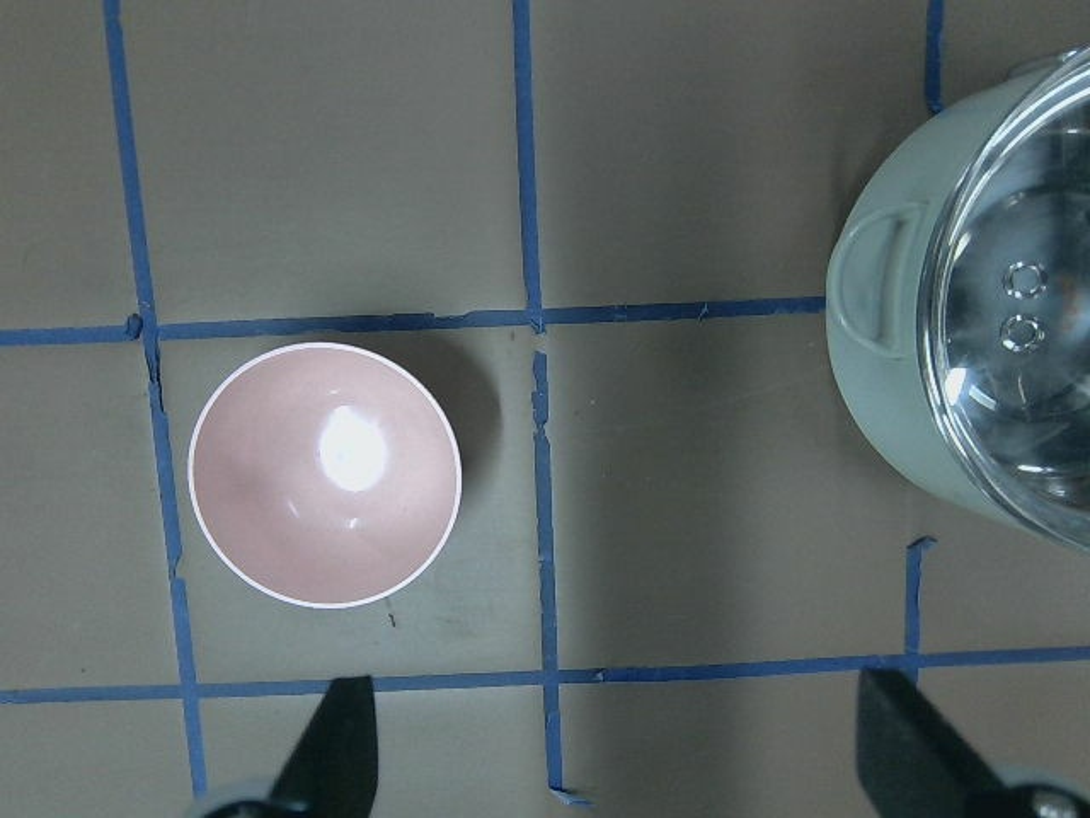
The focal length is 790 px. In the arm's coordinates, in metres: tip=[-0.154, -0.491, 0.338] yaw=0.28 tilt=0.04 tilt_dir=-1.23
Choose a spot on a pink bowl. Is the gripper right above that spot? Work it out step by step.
Pink bowl: pixel (327, 467)
Where the gripper would land: (568, 426)
Gap right in the image ≈ -0.150 m
Gap up in the image ≈ -0.023 m
Image right, in the arm's axes = (cos(yaw), sin(yaw)) = (cos(0.28), sin(0.28)) = (0.961, 0.276)
Image up, in the arm's axes = (-sin(yaw), cos(yaw)) = (-0.276, 0.961)
Move = gap right · image right + gap up · image up = -0.150 · (0.961, 0.276) + (-0.023) · (-0.276, 0.961) = (-0.138, -0.064) m
New position = tip + move = (-0.154, -0.491) + (-0.138, -0.064) = (-0.292, -0.555) m
Distance to move = √((-0.138)² + (-0.064)²) = 0.152 m
Lined up (within 0.02 m)? 0.152 ≥ 0.02, so no
